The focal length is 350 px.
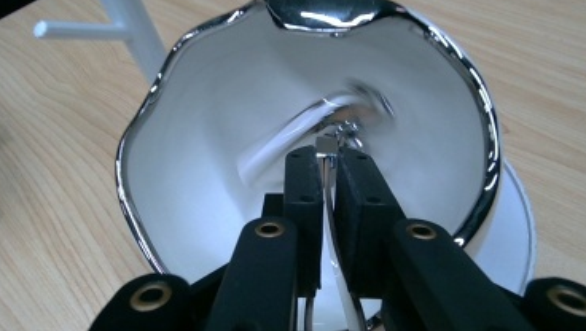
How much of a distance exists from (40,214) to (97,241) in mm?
53

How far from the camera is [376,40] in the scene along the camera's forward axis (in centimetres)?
12.5

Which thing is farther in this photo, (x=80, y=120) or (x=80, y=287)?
(x=80, y=120)

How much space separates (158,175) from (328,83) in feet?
0.284

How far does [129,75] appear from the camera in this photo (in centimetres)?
30.1

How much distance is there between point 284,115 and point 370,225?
106 millimetres

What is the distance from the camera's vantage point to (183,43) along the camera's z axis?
0.451 feet

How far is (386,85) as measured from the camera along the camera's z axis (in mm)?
142

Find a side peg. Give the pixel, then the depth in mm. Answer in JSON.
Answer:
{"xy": [118, 23], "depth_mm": 181}

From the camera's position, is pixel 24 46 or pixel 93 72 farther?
pixel 24 46

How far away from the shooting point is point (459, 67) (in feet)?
0.350

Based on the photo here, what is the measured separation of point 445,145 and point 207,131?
4.22 inches

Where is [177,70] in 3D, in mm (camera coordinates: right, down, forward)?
(-48, -39, 143)

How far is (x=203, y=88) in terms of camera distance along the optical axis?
0.512ft

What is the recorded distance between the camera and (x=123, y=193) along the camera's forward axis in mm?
122

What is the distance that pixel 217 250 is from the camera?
0.467 ft

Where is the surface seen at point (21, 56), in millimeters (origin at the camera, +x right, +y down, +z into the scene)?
(-270, -108, 343)

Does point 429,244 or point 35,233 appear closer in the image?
point 429,244
